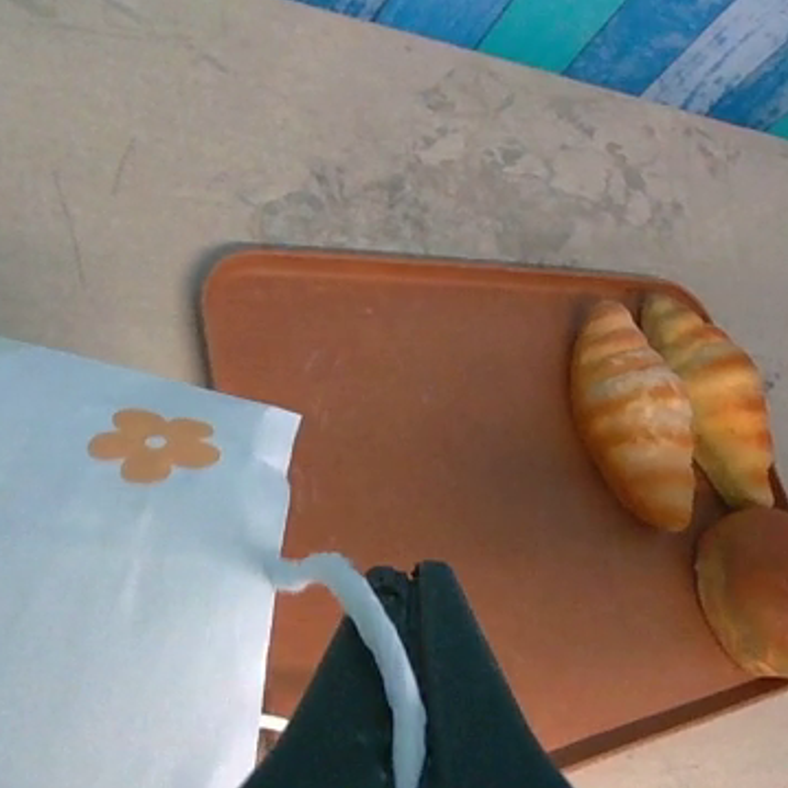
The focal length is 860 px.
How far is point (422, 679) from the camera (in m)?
0.069
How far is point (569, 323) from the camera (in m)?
0.549
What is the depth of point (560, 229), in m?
0.599
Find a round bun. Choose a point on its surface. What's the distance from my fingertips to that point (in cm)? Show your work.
Where the fingertips would meet: at (406, 610), depth ~ 9.5 cm
Round bun: at (762, 587), depth ~ 46.5 cm
Ahead = object depth - fingertip depth = 46.5 - 9.5 = 37.0 cm
Right of the fingertips ~ 19.7 cm
Down from the fingertips ~ 11.7 cm
Straight-line distance = sqrt(ahead**2 + right**2 + down**2) = sqrt(37.0**2 + 19.7**2 + 11.7**2) = 43.5 cm
